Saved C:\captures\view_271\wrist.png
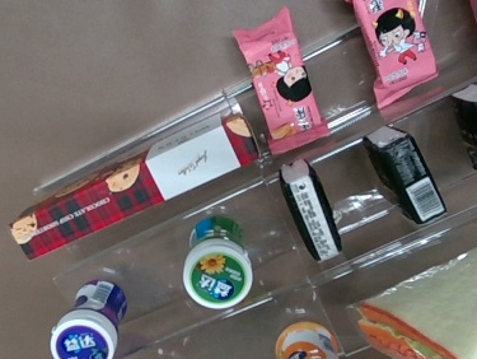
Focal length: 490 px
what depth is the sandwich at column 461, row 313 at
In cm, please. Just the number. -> 34.5
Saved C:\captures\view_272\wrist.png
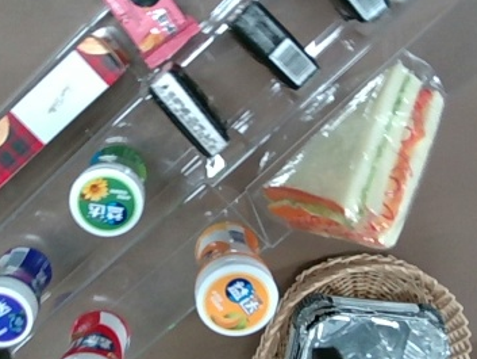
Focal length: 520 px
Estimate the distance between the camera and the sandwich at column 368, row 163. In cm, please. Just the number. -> 33.1
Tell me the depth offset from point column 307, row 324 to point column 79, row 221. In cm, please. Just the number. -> -14.8
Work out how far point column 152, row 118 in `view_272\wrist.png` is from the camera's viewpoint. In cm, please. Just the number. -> 52.2
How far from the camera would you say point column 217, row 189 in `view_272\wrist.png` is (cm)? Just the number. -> 54.4
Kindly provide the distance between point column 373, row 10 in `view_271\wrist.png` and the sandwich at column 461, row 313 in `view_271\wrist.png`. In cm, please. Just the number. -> 25.9
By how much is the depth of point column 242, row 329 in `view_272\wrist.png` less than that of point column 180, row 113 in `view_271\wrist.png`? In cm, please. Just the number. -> 16.8
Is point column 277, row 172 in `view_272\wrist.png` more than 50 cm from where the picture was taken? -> no
